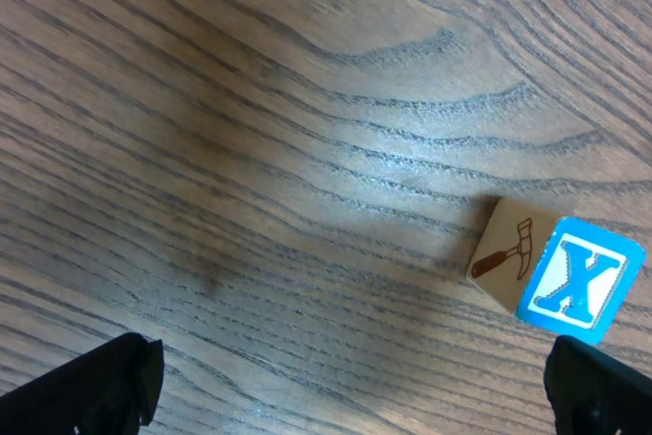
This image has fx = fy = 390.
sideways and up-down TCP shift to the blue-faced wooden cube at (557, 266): Right 0.059 metres; up 0.015 metres.
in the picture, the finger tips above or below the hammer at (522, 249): Below.
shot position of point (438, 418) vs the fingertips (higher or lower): Lower.
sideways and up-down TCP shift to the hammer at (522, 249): Right 0.053 metres; up 0.016 metres.
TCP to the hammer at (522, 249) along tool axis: 0.025 metres.
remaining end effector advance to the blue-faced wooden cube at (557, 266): 0.018 metres.
